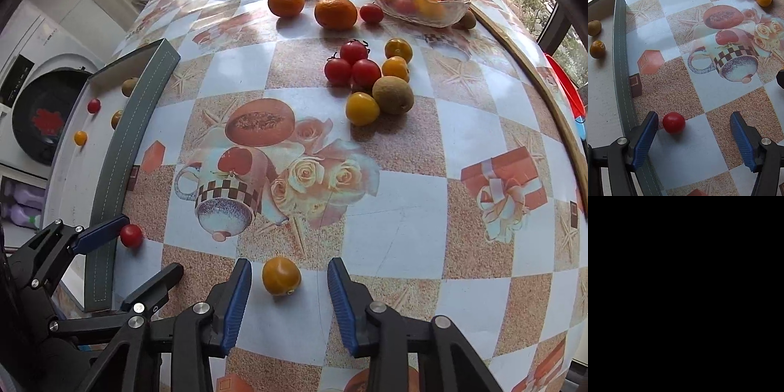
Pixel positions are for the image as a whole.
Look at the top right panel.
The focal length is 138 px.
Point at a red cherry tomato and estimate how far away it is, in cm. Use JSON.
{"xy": [673, 122], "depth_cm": 10.9}
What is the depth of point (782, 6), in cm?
16.4
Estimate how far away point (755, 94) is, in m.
0.127
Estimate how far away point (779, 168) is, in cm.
4.9
